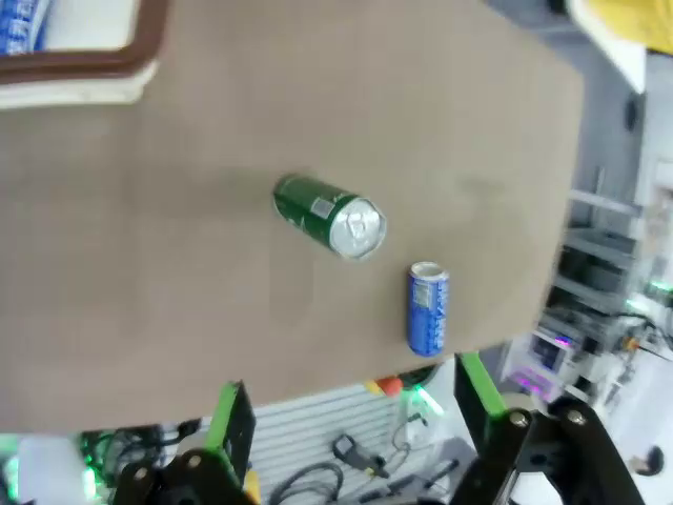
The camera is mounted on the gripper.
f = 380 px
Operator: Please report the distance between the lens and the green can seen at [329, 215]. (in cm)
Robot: 29.5 cm
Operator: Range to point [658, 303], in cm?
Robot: 183.8 cm
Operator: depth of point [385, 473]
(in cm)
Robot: 87.1 cm
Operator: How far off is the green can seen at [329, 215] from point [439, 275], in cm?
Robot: 27.2 cm
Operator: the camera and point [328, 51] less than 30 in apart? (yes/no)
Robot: yes
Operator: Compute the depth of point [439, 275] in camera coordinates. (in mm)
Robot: 517 mm
